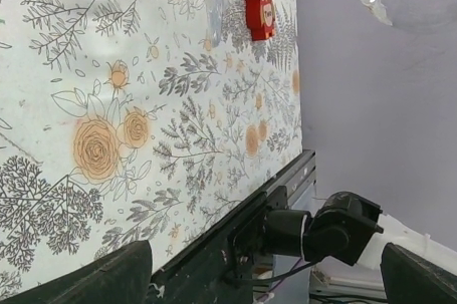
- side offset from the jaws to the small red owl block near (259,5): left by 1.3 cm
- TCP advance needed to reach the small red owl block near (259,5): 38.1 cm
